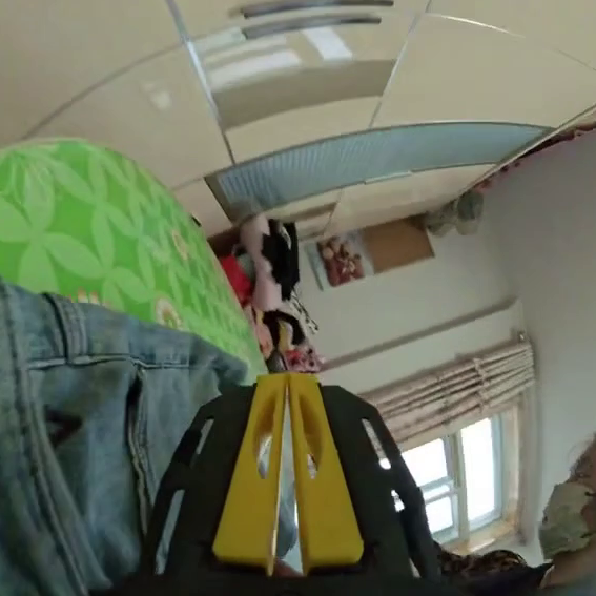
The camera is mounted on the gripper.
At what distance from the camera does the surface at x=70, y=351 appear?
0.12 meters.
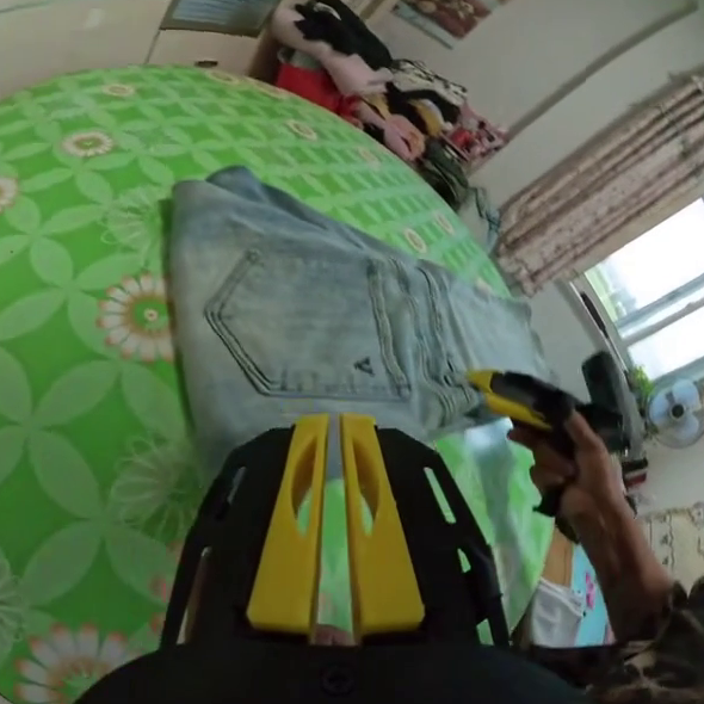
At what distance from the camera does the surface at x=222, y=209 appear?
0.30 meters.
